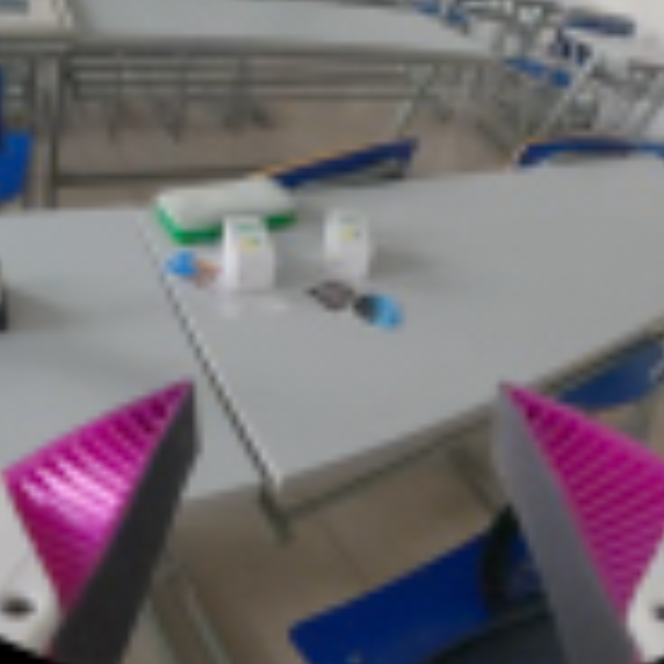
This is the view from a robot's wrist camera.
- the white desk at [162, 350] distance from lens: 0.57 meters
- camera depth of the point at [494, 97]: 3.67 meters
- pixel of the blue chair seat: [415, 638]
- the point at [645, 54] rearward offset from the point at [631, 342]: 1.93 meters
